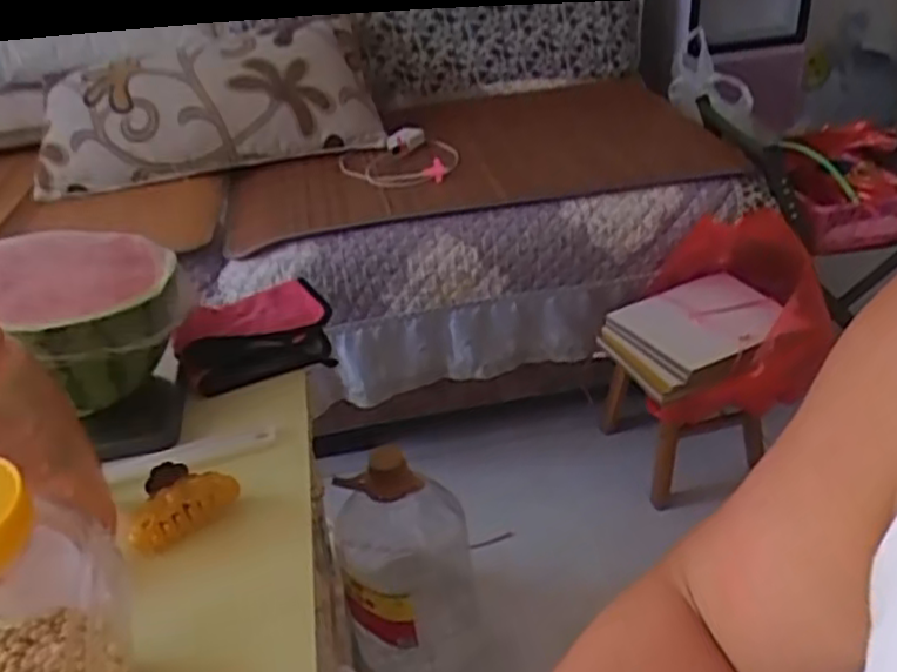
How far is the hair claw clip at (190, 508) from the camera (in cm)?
62.0
